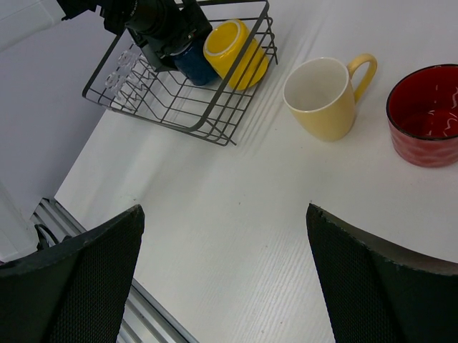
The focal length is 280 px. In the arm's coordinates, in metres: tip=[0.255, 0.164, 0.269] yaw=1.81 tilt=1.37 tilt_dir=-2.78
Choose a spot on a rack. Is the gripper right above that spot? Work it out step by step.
Rack: at (207, 112)
Where the gripper would land: (327, 268)
Error right in the picture ≈ -0.112 m
Error up in the picture ≈ 0.213 m
Picture right, in the arm's axes = (cos(yaw), sin(yaw)) = (cos(1.81), sin(1.81)) = (-0.237, 0.972)
Picture up, in the arm's axes = (-sin(yaw), cos(yaw)) = (-0.972, -0.237)
Move = error right * picture right + error up * picture up = -0.112 * (-0.237, 0.972) + 0.213 * (-0.972, -0.237) = (-0.180, -0.159) m
New position = tip + move = (0.255, 0.164) + (-0.180, -0.159) = (0.075, 0.005) m
Distance to move = sqrt((-0.180)^2 + (-0.159)^2) = 0.240 m
Lined up (within 0.02 m)? 0.240 >= 0.02, so no
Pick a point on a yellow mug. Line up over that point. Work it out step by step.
Yellow mug: at (320, 96)
Where the gripper would land: (327, 268)
Error right in the picture ≈ 0.038 m (measured parallel to the ground, though from here the point appears left of the landing spot)
Error up in the picture ≈ 0.222 m
Picture right, in the arm's axes = (cos(yaw), sin(yaw)) = (cos(1.81), sin(1.81)) = (-0.237, 0.972)
Picture up, in the arm's axes = (-sin(yaw), cos(yaw)) = (-0.972, -0.237)
Move = error right * picture right + error up * picture up = 0.038 * (-0.237, 0.972) + 0.222 * (-0.972, -0.237) = (-0.225, -0.016) m
New position = tip + move = (0.255, 0.164) + (-0.225, -0.016) = (0.030, 0.148) m
Distance to move = sqrt((-0.225)^2 + (-0.016)^2) = 0.226 m
Lined up before moving (within 0.02 m)? 0.226 >= 0.02, so no
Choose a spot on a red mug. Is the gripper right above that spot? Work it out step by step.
Red mug: at (422, 103)
Where the gripper would land: (327, 268)
Error right in the picture ≈ 0.148 m
Error up in the picture ≈ 0.174 m
Picture right, in the arm's axes = (cos(yaw), sin(yaw)) = (cos(1.81), sin(1.81)) = (-0.237, 0.972)
Picture up, in the arm's axes = (-sin(yaw), cos(yaw)) = (-0.972, -0.237)
Move = error right * picture right + error up * picture up = 0.148 * (-0.237, 0.972) + 0.174 * (-0.972, -0.237) = (-0.204, 0.103) m
New position = tip + move = (0.255, 0.164) + (-0.204, 0.103) = (0.051, 0.267) m
Distance to move = sqrt((-0.204)^2 + 0.103^2) = 0.229 m
Lined up (within 0.02 m)? 0.229 >= 0.02, so no
